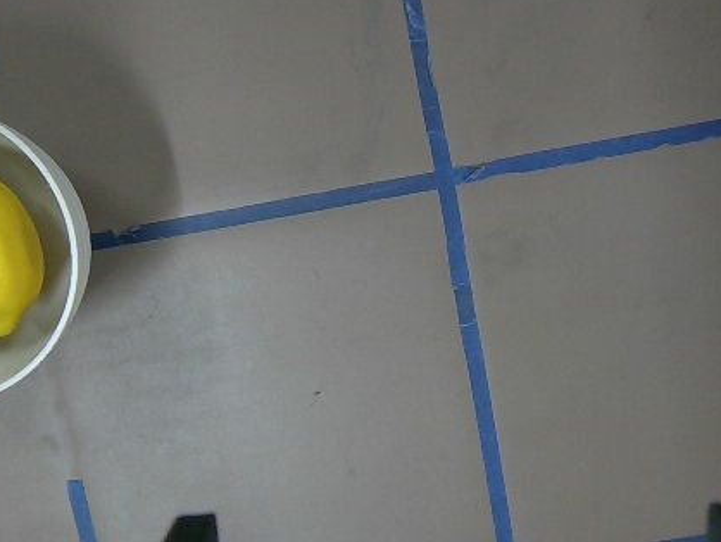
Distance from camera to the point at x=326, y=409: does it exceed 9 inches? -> Yep.
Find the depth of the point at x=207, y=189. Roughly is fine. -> 45 centimeters or so.
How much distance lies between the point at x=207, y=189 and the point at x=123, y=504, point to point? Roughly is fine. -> 20 centimeters
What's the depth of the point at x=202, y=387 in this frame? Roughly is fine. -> Close to 47 centimeters.
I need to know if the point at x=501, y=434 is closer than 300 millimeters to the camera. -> Nope.
